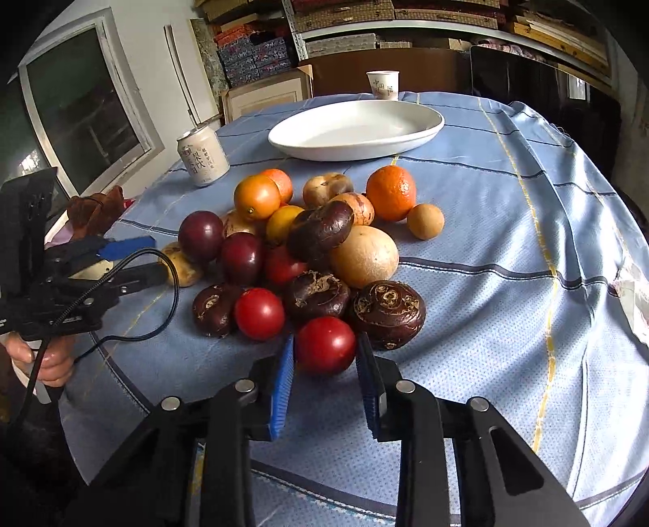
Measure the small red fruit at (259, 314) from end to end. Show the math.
True size ≈ 3.0 cm
Edges: (252, 288), (266, 339)
Size in the image = √((266 - 252)² + (339 - 288)²) = 53 px
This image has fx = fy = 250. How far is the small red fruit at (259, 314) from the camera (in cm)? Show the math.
Depth = focal length × true size / size in the image = 250 × 3.0 / 53 = 14.2 cm
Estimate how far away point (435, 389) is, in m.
0.10
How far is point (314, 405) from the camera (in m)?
0.11
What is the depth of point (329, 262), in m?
0.16
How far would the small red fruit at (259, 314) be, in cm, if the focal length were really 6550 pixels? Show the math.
Depth = focal length × true size / size in the image = 6550 × 3.0 / 53 = 370.8 cm
